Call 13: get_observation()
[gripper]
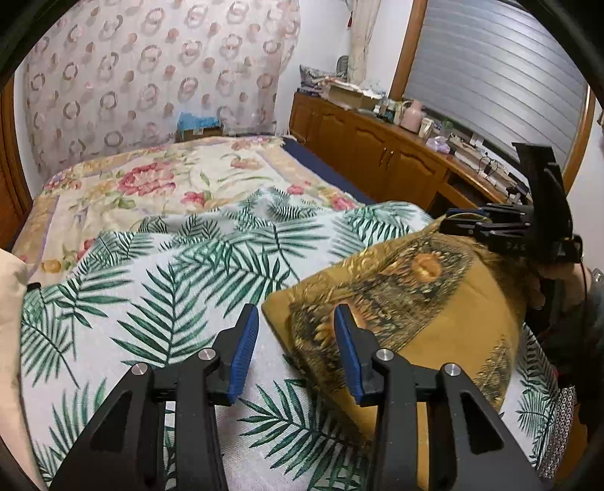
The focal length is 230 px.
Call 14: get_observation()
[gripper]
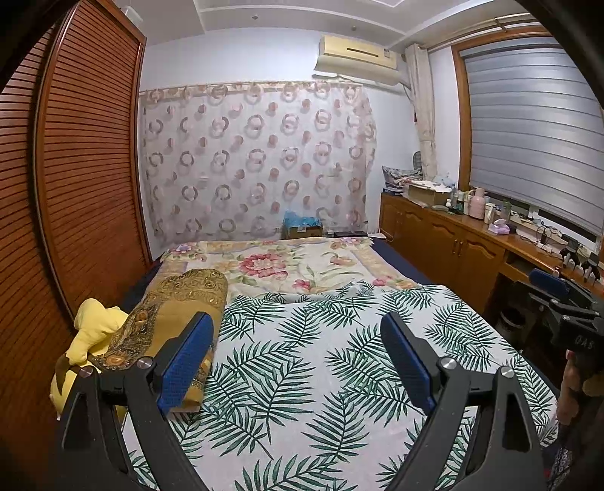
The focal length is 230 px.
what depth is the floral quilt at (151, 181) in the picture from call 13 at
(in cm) Its depth is about 72.3 cm.
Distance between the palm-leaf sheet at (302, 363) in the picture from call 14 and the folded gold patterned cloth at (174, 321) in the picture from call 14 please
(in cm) Best guess: 20.1 cm.
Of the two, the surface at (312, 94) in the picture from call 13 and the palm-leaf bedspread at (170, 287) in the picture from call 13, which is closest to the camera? The palm-leaf bedspread at (170, 287) in the picture from call 13 is closest.
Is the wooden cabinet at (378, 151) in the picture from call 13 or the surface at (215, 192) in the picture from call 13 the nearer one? The surface at (215, 192) in the picture from call 13, it seems.
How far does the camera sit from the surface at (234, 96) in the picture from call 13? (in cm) Depth: 150.2 cm.
